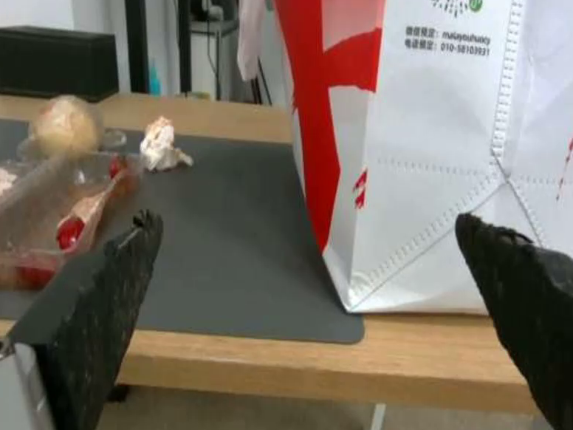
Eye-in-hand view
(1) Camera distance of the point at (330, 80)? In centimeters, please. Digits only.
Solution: 27.2
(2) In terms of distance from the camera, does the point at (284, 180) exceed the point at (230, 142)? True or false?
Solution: false
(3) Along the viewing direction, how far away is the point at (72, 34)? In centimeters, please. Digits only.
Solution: 73.9
